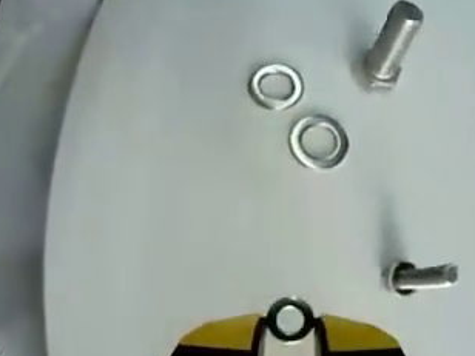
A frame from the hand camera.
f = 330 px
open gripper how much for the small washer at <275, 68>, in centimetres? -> About 3.5 centimetres, judging by the image.
